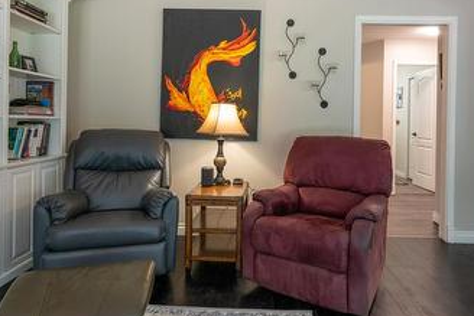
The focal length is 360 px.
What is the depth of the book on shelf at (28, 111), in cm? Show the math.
Edges: (8, 109), (53, 112)
Real size ≈ 33.2 cm
Apparent size = √((53 − 8)² + (112 − 109)²) = 45 px
Distance from the camera = focal length × real size ÷ apparent size = 360 × 33.2 ÷ 45 = 265.6 cm
